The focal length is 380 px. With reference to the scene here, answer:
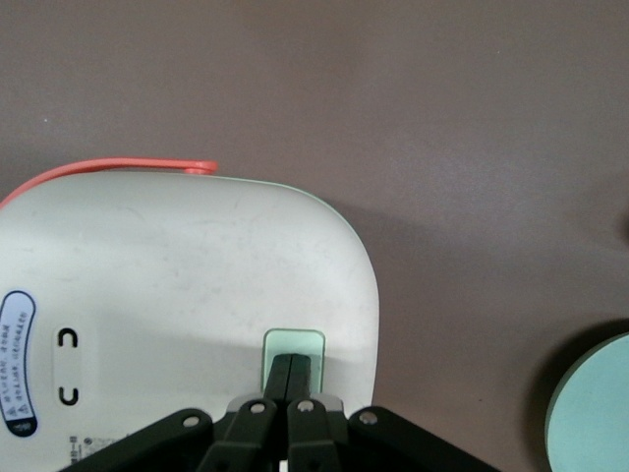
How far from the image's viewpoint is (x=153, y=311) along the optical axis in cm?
15.6

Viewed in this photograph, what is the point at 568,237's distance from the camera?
0.34 metres

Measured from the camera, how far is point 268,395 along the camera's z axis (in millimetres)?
119

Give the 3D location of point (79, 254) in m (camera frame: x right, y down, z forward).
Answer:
(-0.098, 0.007, 0.153)

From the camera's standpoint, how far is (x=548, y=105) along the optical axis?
0.33 m

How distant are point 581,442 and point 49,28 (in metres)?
0.60

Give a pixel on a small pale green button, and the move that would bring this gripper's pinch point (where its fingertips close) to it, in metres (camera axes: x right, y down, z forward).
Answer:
[293,344], offset (-0.001, -0.008, 0.004)

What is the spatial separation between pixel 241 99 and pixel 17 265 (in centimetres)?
22.4

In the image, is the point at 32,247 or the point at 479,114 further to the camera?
the point at 479,114

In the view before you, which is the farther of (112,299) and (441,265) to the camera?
(441,265)

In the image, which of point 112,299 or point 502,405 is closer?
point 112,299

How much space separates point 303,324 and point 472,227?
0.24m

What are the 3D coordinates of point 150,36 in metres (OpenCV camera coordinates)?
(-0.142, -0.169, 0.318)

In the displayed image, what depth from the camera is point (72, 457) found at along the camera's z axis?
163mm

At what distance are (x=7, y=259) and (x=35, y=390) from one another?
0.185 ft

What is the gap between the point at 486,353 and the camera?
13.96 inches

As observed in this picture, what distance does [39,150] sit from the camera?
0.33m

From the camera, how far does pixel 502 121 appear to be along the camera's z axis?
0.33 m
